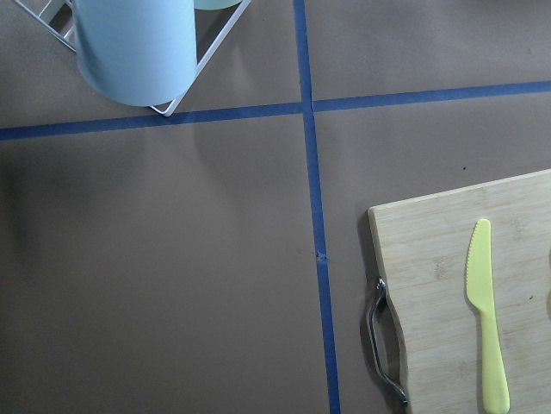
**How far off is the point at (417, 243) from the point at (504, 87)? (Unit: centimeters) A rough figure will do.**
around 16 cm

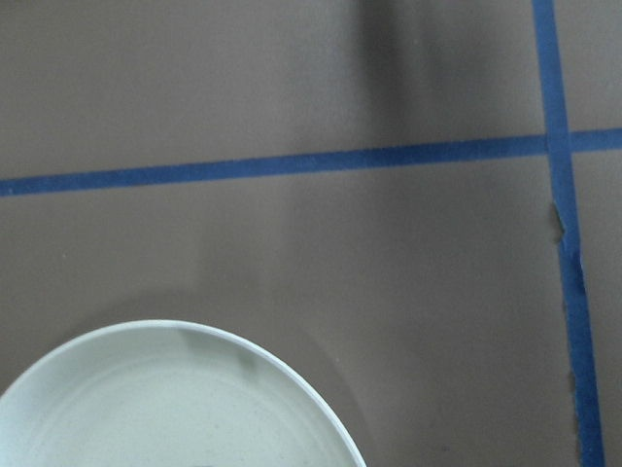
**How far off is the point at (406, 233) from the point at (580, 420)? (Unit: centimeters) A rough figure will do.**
around 11 cm

